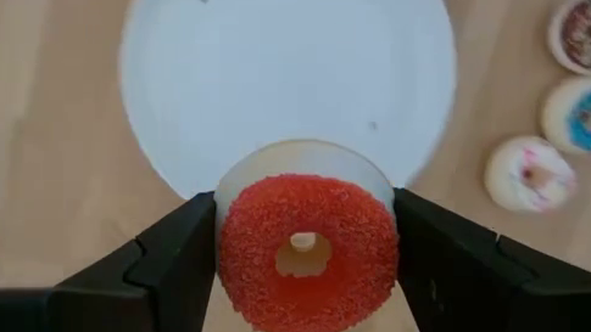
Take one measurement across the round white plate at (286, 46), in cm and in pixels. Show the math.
True size: about 19.5 cm
Edges: (121, 57), (453, 40)
Size in pixels = sqrt((453 - 121)^2 + (57 - 40)^2) = 332 px
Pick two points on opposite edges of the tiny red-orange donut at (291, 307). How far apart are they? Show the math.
True size: about 4.0 cm
Edges: (219, 255), (397, 255)
Size in pixels = 397 - 219 = 178 px
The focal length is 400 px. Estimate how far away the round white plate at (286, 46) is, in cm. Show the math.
Distance = focal length * true size / size in pixels = 400 * 19.5 / 332 = 23.5 cm
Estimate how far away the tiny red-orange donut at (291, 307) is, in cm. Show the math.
Distance = focal length * true size / size in pixels = 400 * 4.0 / 178 = 9.0 cm
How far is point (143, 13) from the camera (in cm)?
23.0
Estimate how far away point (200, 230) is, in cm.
8.3
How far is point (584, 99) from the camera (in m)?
0.243
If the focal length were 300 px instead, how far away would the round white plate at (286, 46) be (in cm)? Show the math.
Distance = focal length * true size / size in pixels = 300 * 19.5 / 332 = 17.6 cm
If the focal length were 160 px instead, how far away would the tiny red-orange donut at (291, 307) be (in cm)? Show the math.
Distance = focal length * true size / size in pixels = 160 * 4.0 / 178 = 3.6 cm
